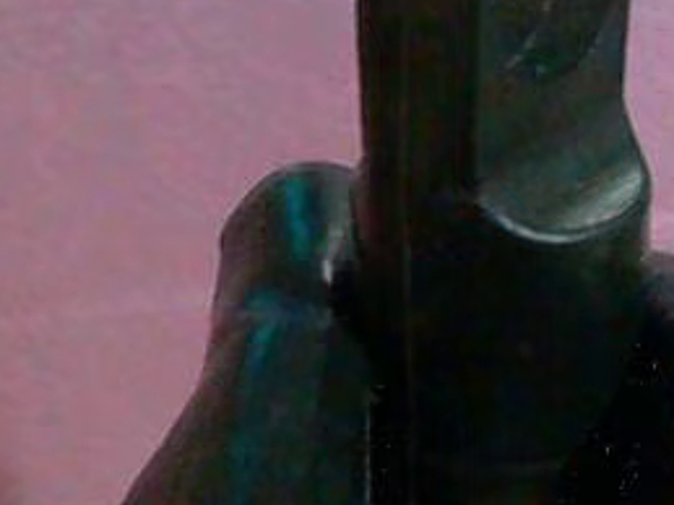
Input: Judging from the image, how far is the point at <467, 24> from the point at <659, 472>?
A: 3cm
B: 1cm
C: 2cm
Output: A
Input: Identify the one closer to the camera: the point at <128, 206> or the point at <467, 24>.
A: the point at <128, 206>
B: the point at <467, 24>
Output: B
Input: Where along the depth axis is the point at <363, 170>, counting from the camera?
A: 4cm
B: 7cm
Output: B
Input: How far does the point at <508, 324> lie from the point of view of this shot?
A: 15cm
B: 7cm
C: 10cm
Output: B
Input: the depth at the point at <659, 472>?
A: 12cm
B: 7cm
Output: B
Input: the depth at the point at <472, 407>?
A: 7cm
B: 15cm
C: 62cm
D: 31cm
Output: A
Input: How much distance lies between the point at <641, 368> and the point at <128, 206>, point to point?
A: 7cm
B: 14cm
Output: B
